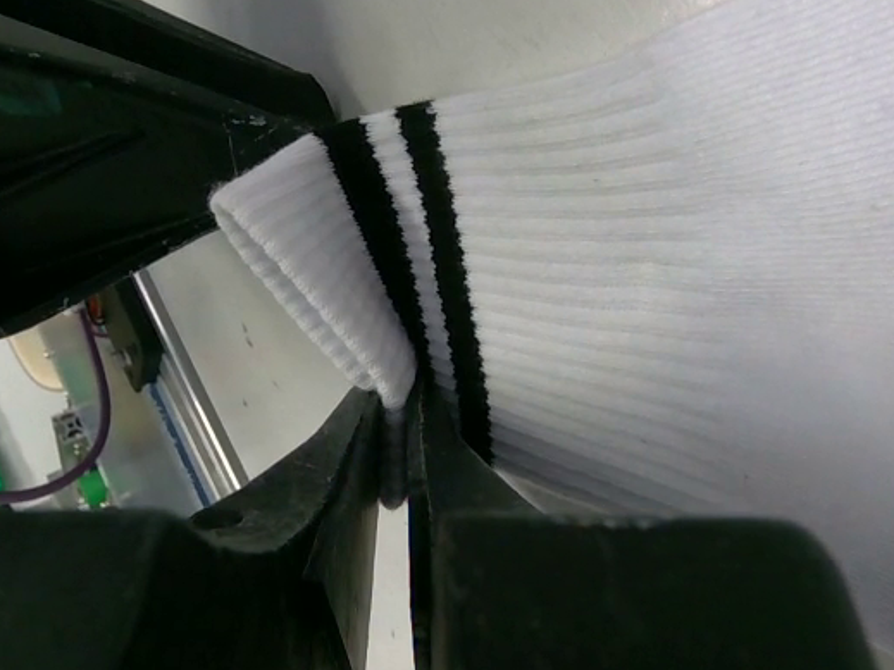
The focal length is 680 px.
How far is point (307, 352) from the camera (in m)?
0.20
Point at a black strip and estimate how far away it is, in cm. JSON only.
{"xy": [345, 140], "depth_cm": 12.8}
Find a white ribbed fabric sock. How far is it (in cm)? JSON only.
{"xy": [667, 264], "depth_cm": 9.2}
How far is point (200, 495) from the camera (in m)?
0.37
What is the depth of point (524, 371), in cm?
11.9
